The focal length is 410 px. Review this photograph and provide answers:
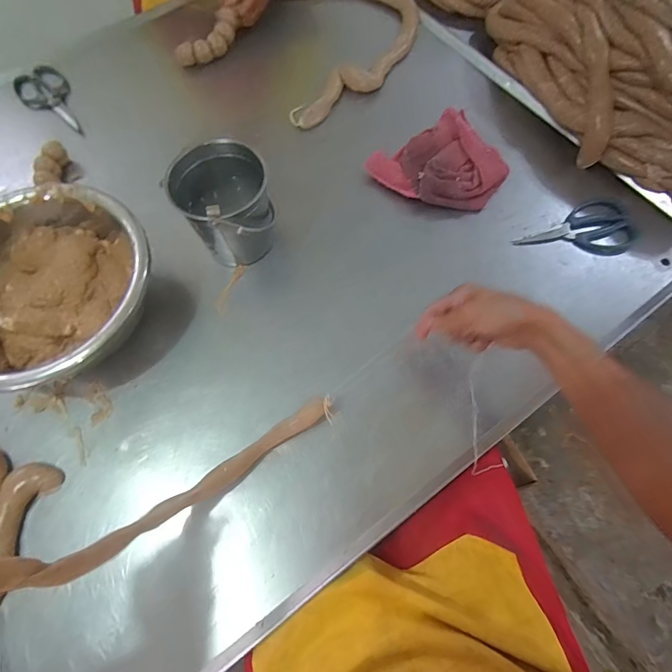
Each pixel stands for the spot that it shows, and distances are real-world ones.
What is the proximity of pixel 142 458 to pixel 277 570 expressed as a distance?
22.4cm

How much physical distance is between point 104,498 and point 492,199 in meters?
0.72

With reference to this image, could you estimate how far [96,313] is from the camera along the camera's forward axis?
0.57 m

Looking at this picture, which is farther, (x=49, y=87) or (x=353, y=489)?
(x=49, y=87)

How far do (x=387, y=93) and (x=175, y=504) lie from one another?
78.3 cm

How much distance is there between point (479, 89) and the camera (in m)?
0.78

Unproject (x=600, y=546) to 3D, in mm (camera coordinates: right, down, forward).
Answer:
(759, 605, 1172)

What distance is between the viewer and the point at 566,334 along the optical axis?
1.294 feet

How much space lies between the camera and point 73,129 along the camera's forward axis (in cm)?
75.3

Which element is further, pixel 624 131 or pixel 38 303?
pixel 624 131

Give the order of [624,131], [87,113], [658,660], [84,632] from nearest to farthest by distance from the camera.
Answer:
1. [84,632]
2. [624,131]
3. [87,113]
4. [658,660]

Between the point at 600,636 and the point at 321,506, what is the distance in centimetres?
116.4

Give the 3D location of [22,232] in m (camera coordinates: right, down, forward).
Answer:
(-0.465, -0.153, 0.604)

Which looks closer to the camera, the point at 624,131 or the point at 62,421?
the point at 62,421

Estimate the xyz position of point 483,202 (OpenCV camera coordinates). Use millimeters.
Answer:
(239, -217, 661)

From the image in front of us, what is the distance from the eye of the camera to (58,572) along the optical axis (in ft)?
1.12

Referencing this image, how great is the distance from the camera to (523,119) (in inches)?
29.97

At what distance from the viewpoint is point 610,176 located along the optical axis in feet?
2.27

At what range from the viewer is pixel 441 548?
489mm

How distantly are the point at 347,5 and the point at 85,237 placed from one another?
75.7 centimetres

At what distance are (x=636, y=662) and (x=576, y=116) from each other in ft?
4.47

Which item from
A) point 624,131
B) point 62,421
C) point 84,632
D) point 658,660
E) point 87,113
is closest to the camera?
point 84,632

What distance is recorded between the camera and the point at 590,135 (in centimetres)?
66.1
